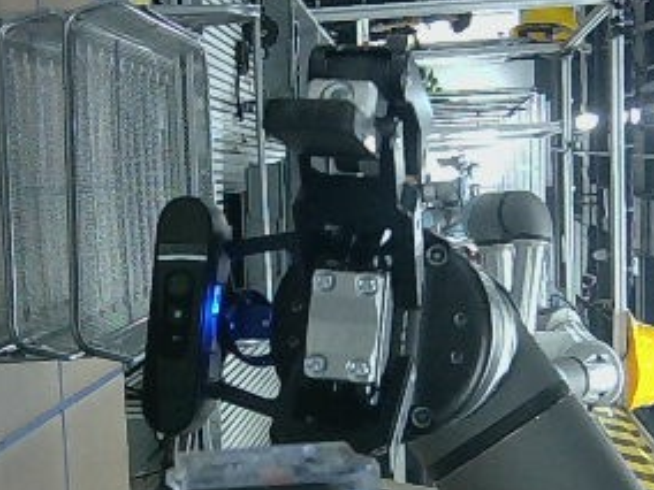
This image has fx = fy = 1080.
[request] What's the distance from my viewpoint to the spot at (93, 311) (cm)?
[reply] About 78.7 cm from the camera.
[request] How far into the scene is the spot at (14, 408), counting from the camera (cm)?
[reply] I'd estimate 98.8 cm.
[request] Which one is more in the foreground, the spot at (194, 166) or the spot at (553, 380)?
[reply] It's the spot at (553, 380).
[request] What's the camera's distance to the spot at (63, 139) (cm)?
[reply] About 81.1 cm from the camera.
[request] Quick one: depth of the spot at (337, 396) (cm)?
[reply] 28.9 cm from the camera.
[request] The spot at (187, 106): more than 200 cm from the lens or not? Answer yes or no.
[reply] No
